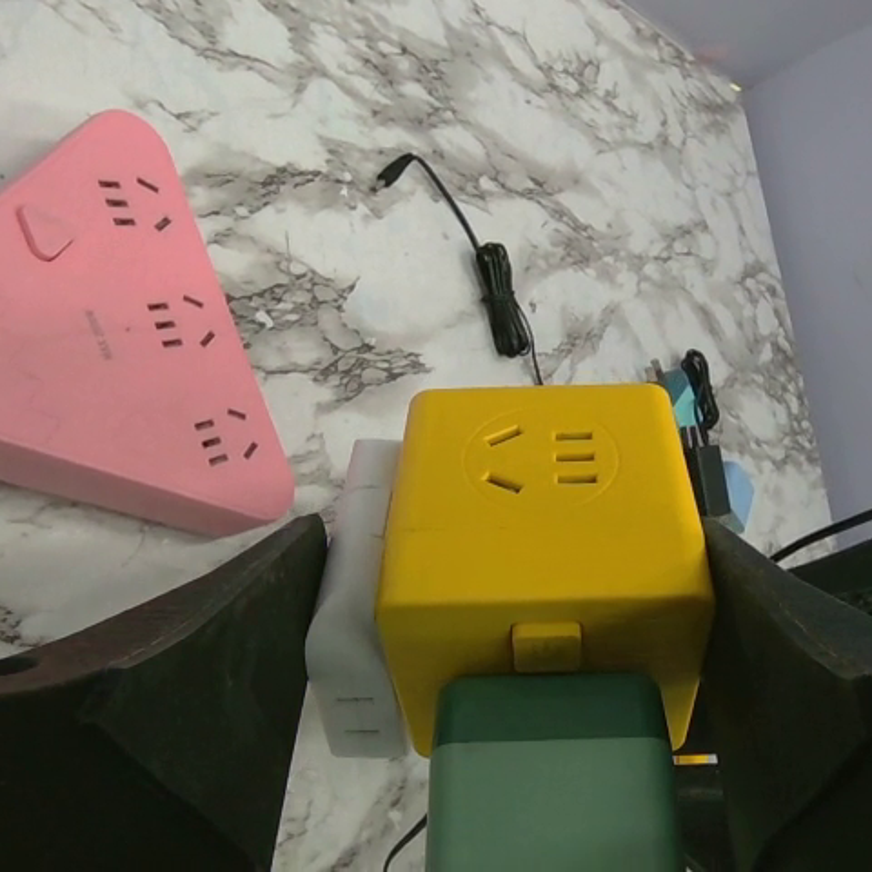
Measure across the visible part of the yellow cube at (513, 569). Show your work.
Real size: about 5.6 cm
Edge pixels: (382, 573), (706, 564)
Size in the image = sqrt((706 - 382)^2 + (573 - 564)^2) = 324 px
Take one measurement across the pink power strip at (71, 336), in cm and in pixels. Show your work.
Real size: about 10.7 cm
Edge pixels: (13, 182), (140, 516)
Size in the image = sqrt((140 - 13)^2 + (516 - 182)^2) = 357 px
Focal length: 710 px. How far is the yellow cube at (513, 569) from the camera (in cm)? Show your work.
Distance from the camera = focal length * real size / size in the image = 710 * 5.6 / 324 = 12.3 cm
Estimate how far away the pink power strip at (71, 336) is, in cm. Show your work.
Distance from the camera = focal length * real size / size in the image = 710 * 10.7 / 357 = 21.3 cm
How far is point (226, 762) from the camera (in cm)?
9.9
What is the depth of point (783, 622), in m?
0.09
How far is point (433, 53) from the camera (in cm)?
41.8
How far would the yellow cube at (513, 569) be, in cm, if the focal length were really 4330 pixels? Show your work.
Distance from the camera = focal length * real size / size in the image = 4330 * 5.6 / 324 = 74.8 cm
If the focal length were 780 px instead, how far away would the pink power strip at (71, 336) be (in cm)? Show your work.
Distance from the camera = focal length * real size / size in the image = 780 * 10.7 / 357 = 23.4 cm
